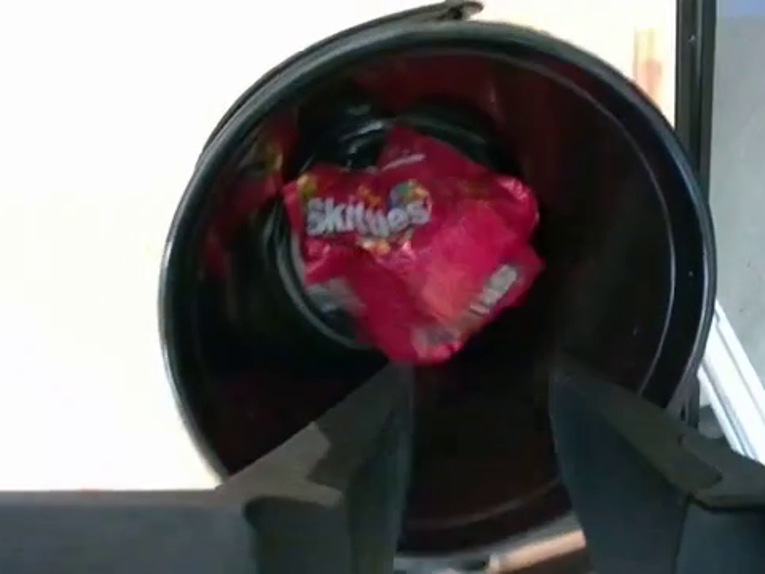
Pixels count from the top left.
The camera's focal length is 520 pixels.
Q1. Report fingertip-to-bright red squarish candy packet located at [411, 225] range. Answer in m. No need to be exact. Digits only.
A1. 0.10

Q2. Specify the displacement of the fingertips to the black bucket located at [376, 64], resolved along the gripper's left-right, up-down and forward-back axes. Answer in m. No need to be exact. Digits only. Use signs: + is right and up and forward.
A2. (-0.02, +0.06, +0.02)

